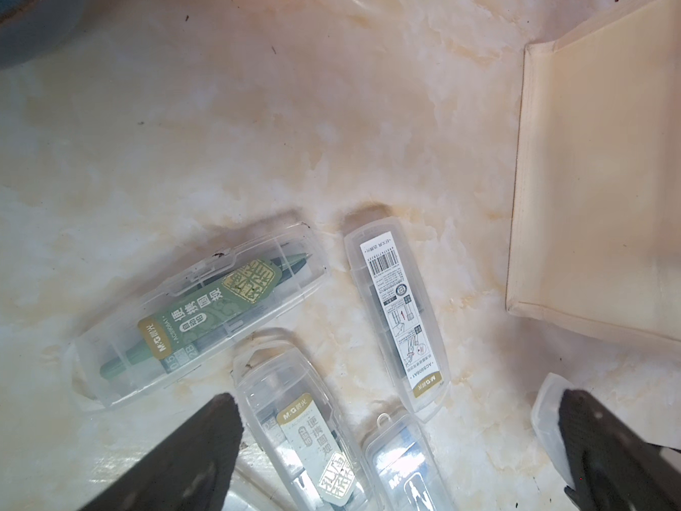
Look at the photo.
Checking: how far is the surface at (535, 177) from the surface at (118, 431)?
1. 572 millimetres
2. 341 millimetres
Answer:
2.
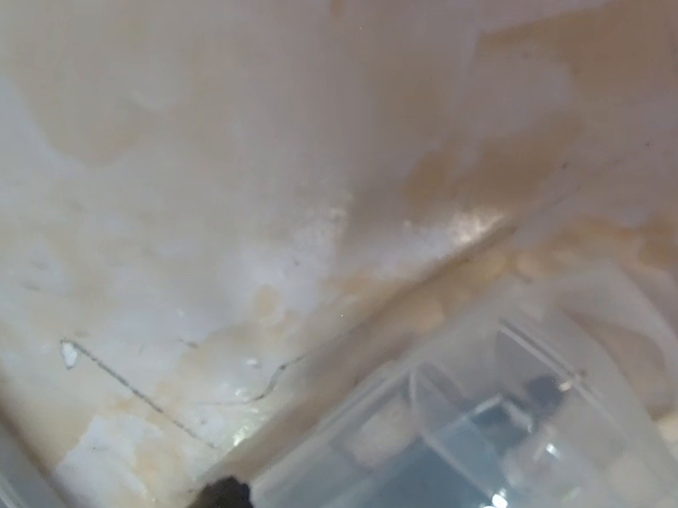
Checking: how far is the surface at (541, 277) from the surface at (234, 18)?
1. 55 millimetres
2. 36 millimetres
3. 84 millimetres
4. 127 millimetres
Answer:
1.
